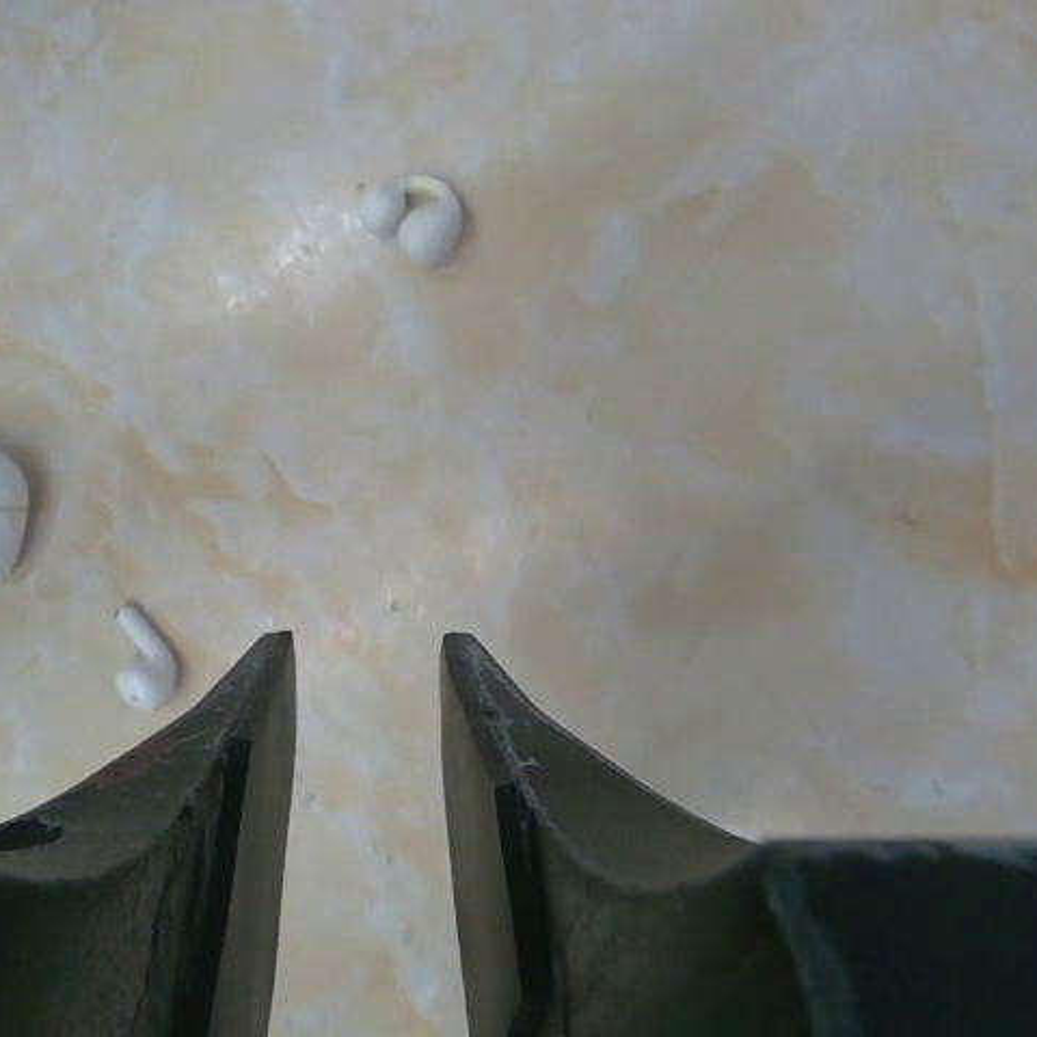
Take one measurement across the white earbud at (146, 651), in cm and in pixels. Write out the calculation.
True span: about 2.7 cm
Opposite edges: (146, 616), (146, 709)
Span in the image = 709 - 616 = 93 px
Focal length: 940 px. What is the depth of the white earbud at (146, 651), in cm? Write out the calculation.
Distance = focal length * true span / span in the image = 940 * 2.7 / 93 = 27.3 cm
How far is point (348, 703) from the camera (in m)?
0.26
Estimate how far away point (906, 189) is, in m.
0.22
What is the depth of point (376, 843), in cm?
26.2
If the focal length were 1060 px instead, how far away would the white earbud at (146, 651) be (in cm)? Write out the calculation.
Distance = focal length * true span / span in the image = 1060 * 2.7 / 93 = 30.8 cm
